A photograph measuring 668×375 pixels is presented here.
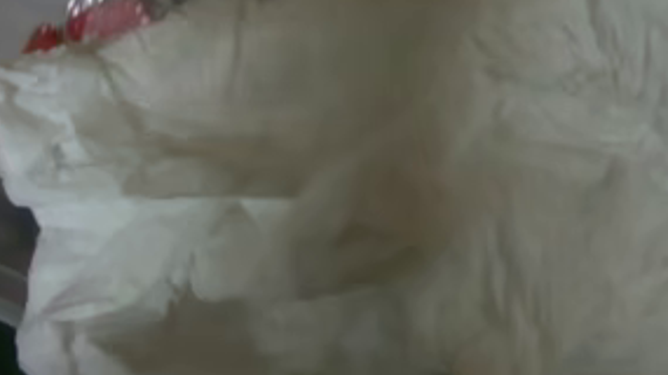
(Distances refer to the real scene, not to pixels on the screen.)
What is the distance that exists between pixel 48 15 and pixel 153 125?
0.197 metres

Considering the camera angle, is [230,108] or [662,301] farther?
[230,108]

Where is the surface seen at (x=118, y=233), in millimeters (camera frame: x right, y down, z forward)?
(-36, 8, 143)

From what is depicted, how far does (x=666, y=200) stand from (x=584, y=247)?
0.65 inches

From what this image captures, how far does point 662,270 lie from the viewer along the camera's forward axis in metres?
0.116

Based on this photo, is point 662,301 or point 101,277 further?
point 101,277

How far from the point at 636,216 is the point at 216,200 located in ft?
0.235

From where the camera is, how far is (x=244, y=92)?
5.69 inches

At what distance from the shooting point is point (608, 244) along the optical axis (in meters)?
0.117

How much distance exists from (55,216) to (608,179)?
9.4 cm

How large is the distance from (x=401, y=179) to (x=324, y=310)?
0.025m

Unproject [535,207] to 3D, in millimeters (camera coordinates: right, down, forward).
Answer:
(32, 3, 119)

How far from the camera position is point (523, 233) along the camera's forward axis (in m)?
0.118

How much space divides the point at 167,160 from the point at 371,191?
0.038 meters

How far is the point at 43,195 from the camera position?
142 millimetres

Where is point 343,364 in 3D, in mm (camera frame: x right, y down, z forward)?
(2, 29, 127)

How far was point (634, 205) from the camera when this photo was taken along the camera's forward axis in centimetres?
11.8

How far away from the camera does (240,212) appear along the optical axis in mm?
138

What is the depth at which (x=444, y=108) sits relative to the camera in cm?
12.6

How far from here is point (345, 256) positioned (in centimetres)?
13.2
